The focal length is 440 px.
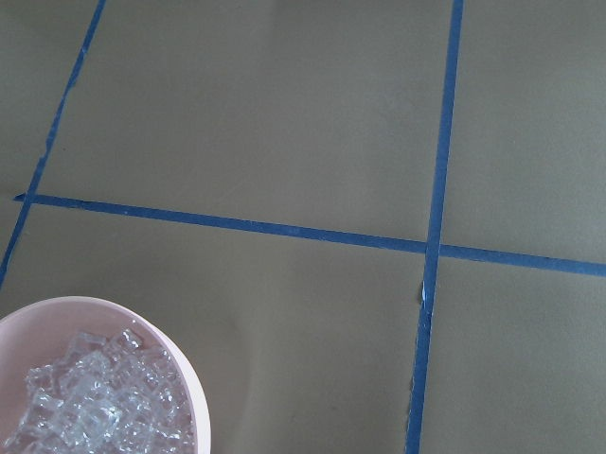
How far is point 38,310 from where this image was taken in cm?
31.2

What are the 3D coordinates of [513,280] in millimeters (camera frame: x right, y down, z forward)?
(169, 44, 352)

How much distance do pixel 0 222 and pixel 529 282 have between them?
1.654 ft

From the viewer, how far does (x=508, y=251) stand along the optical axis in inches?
14.15

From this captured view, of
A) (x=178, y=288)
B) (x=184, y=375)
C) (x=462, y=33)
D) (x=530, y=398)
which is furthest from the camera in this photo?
(x=462, y=33)

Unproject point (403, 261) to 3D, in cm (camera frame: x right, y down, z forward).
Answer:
(8.4, 3.0, 37.0)

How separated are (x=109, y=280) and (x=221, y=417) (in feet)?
0.539

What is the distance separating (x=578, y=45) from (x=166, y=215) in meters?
0.415

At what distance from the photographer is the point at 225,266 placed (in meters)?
0.395

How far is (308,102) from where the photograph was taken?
1.411ft

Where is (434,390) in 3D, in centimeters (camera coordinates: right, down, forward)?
(10.1, 12.8, 33.9)

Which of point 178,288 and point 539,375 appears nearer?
point 539,375

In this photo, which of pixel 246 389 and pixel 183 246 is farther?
pixel 183 246

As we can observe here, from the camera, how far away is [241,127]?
43.4 cm

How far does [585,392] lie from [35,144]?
1.838 ft

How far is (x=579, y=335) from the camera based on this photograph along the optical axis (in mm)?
334

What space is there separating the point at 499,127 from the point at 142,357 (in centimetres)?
36.0

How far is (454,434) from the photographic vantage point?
328mm

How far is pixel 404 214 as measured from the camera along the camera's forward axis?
1.254ft

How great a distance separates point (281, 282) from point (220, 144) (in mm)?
153

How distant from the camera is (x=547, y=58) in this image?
40.3 cm

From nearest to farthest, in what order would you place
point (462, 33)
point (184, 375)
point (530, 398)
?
1. point (184, 375)
2. point (530, 398)
3. point (462, 33)
